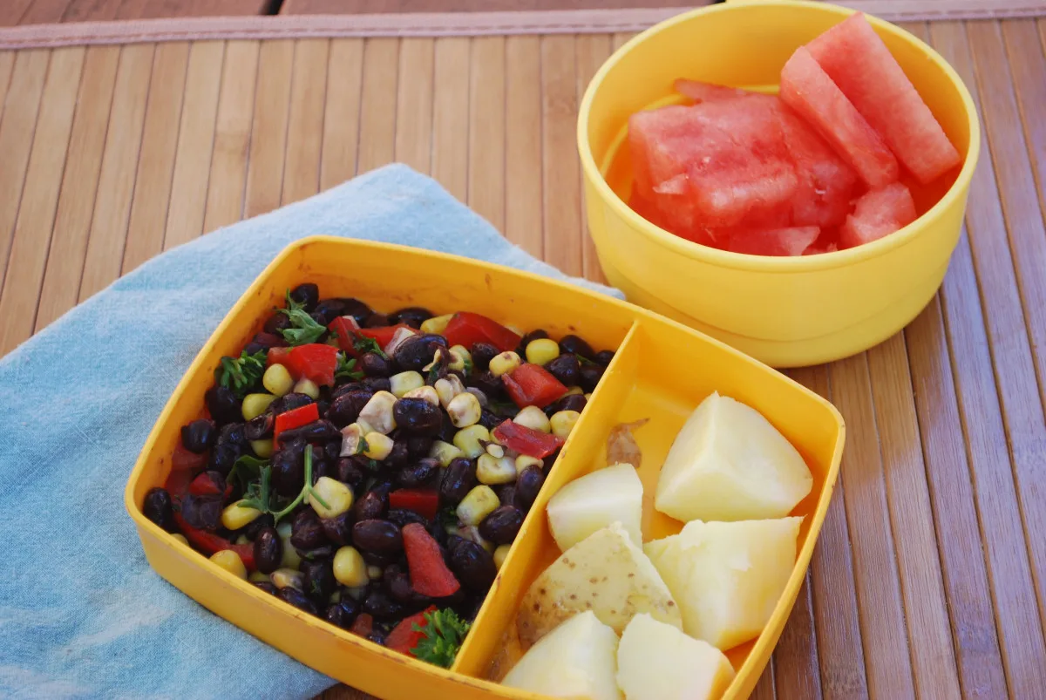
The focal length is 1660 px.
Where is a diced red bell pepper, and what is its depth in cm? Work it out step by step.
Position in the image: (214, 542)
Edges: (174, 521), (253, 560)
Size in pixels = √((253 − 174)² + (560 − 521)²) = 88 px
Real size ≈ 2.1 cm
Depth = focal length × real size / size in pixels = 1660 × 2.1 / 88 = 39.6 cm
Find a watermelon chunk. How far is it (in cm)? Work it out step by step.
Position in the image: (884, 97)
Edges: (832, 27), (945, 172)
Size in pixels = √((945 − 832)² + (172 − 27)²) = 184 px
Real size ≈ 4.9 cm
Depth = focal length × real size / size in pixels = 1660 × 4.9 / 184 = 44.2 cm
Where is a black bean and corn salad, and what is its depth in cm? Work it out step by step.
Position in the image: (376, 463)
Edges: (156, 522), (601, 375)
Size in pixels = √((601 − 156)² + (522 − 375)²) = 469 px
Real size ≈ 11.6 cm
Depth = focal length × real size / size in pixels = 1660 × 11.6 / 469 = 41.1 cm
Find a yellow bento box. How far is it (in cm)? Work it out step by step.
Position in the image: (621, 393)
Edges: (125, 492), (825, 404)
Size in pixels = √((825 − 125)² + (492 − 404)²) = 706 px
Real size ≈ 17.9 cm
Depth = focal length × real size / size in pixels = 1660 × 17.9 / 706 = 42.1 cm
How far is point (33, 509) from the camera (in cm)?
42.4
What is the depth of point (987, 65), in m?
0.514
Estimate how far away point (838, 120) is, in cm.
44.2
